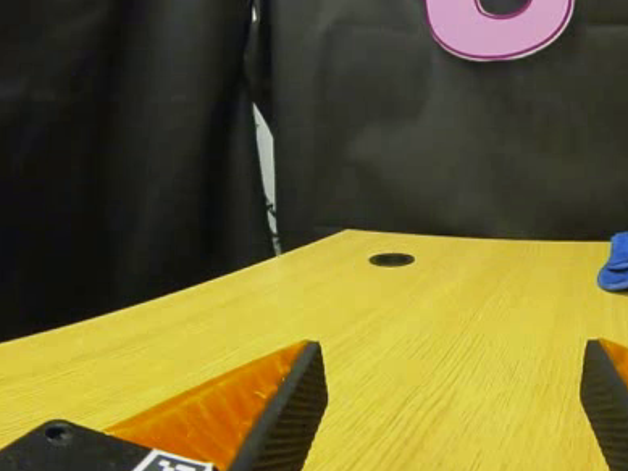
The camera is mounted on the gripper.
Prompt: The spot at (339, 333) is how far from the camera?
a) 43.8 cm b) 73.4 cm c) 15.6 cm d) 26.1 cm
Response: a

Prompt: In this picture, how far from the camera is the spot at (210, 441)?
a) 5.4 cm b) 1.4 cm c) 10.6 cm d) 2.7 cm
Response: c

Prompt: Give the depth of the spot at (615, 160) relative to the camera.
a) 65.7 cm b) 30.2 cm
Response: a

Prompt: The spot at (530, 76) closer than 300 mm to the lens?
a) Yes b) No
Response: b

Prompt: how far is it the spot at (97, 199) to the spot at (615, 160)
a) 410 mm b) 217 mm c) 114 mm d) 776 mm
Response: d

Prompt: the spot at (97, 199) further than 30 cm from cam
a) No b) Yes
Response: b

